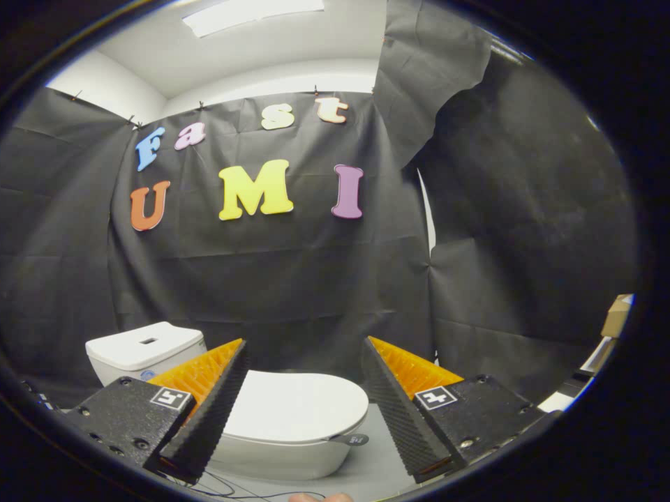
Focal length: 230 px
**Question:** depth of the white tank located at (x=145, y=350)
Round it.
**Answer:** 34cm.

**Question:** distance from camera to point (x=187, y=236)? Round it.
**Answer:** 104cm.

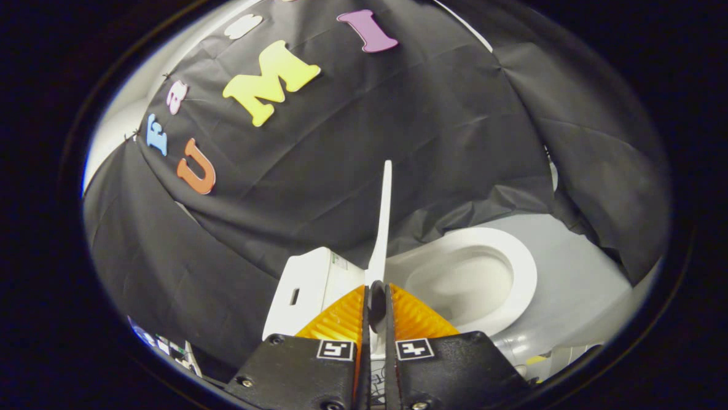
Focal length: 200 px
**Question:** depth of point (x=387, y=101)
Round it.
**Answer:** 73cm.

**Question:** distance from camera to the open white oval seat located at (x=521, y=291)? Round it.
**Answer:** 29cm.

